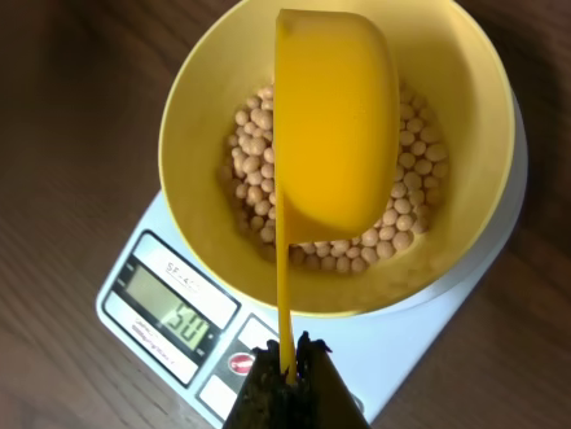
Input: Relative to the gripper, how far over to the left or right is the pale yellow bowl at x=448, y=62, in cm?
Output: 5.8 centimeters to the right.
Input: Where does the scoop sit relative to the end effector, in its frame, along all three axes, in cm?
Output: 1.4 centimeters to the right / 6.2 centimeters up / 3.7 centimeters forward.
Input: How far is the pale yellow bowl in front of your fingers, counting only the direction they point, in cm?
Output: 8.3 centimeters.
